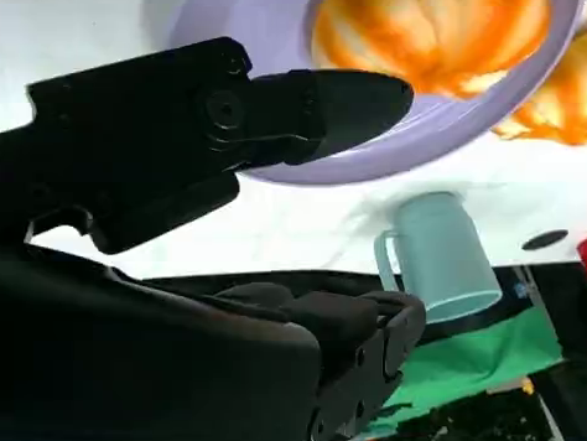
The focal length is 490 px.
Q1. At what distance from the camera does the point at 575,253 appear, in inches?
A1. 25.5 in

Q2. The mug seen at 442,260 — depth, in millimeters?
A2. 382 mm

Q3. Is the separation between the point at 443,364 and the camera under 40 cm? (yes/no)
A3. no

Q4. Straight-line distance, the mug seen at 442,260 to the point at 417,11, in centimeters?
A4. 23.5 cm

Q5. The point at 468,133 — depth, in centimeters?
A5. 28.9 cm

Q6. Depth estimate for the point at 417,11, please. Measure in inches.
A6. 7.4 in

